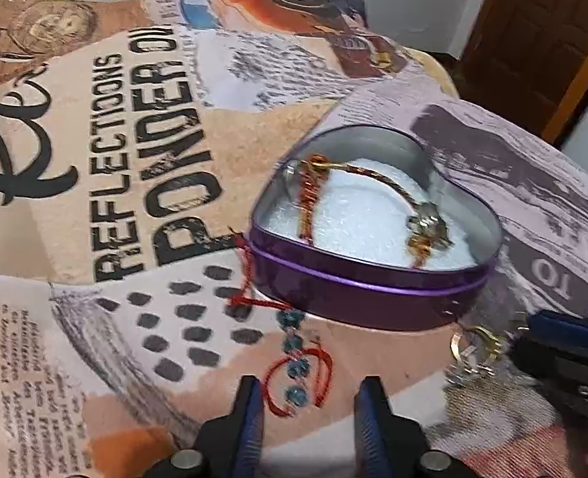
Of pixel (289, 59) and pixel (66, 214), nearest the camera position is pixel (66, 214).
In this image, pixel (526, 24) is behind pixel (57, 107) by roughly 122 cm.
Between pixel (205, 38) and pixel (144, 220), the one that comes first in depth is pixel (144, 220).
Seen from the camera, pixel (516, 5) lies at a depth of 145 cm.
The segment joining pixel (66, 214) and pixel (205, 38) has a length of 21 cm.
The Euclidean distance from pixel (57, 107) to pixel (289, 59) measures 20 cm.
Pixel (144, 220) lies at a distance from pixel (516, 5) of about 214 cm.
